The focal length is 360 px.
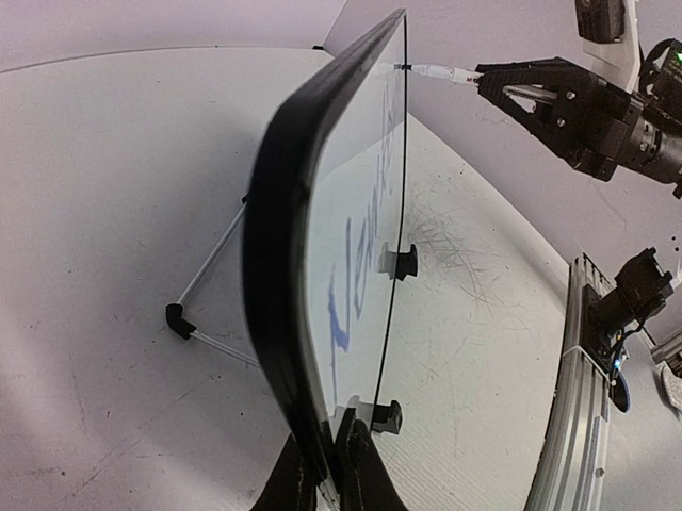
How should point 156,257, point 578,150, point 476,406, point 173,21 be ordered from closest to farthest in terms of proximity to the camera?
point 578,150
point 156,257
point 476,406
point 173,21

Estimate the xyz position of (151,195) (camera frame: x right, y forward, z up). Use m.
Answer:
(-0.152, 0.279, 0.045)

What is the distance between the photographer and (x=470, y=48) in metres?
0.617

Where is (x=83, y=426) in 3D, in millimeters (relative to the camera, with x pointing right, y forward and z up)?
(-137, 152, -98)

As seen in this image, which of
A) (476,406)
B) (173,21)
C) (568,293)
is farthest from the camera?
(568,293)

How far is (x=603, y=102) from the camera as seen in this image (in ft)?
0.610

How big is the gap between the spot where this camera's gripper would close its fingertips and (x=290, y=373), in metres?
0.064

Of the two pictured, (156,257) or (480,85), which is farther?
(156,257)

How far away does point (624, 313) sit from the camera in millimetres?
420

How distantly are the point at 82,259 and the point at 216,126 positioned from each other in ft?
0.742

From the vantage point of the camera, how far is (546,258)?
0.577 m

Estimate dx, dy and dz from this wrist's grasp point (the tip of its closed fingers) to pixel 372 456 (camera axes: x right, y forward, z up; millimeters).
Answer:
(9, -22, 6)

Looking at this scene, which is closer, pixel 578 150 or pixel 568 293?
pixel 578 150

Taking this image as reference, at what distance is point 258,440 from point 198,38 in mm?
617

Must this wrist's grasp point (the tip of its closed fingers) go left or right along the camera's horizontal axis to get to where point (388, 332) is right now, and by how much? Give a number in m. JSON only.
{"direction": "right", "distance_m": 0.047}

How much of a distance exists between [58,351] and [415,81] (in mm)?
768

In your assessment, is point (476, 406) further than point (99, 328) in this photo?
Yes

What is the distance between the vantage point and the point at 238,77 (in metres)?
0.484

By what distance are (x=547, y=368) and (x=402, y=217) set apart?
26.0cm

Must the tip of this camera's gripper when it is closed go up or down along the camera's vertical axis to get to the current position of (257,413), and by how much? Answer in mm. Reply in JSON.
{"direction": "down", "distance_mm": 51}

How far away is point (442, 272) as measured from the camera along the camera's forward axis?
0.394 metres

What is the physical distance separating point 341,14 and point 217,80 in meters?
0.474

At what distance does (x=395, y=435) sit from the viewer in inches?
9.36

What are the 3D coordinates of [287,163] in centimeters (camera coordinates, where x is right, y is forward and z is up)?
(-0.5, 3.7, 0.9)

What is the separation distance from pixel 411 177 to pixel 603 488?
48.3 centimetres

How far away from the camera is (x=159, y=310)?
0.221m

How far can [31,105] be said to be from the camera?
0.270m
